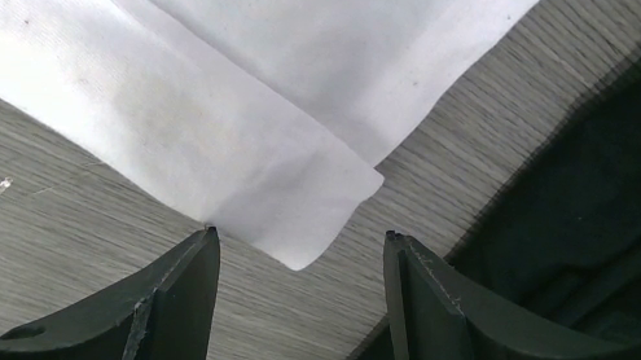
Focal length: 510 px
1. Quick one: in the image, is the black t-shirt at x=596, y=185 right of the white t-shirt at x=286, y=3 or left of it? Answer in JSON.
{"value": "right"}
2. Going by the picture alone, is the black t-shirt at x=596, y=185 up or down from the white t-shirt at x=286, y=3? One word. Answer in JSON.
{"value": "down"}
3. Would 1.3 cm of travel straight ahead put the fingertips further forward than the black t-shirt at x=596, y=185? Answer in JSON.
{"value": false}
